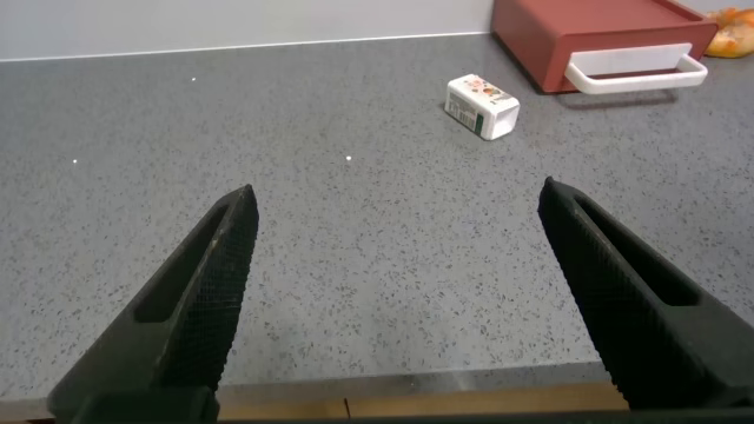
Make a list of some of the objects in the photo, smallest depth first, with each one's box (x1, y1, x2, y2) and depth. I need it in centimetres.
1. small white box: [445, 74, 520, 140]; 41.0 cm
2. red box with handle: [492, 0, 717, 94]; 45.1 cm

